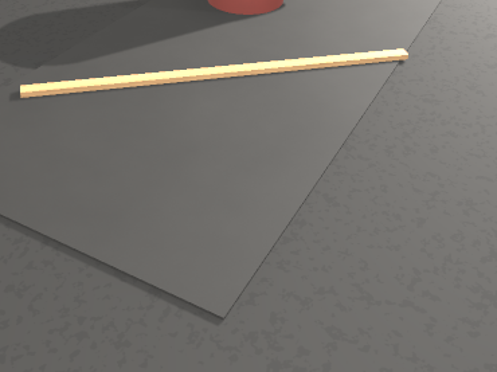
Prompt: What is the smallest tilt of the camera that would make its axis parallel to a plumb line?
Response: About 50 deg.

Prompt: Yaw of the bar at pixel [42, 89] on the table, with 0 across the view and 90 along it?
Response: About 15 deg.

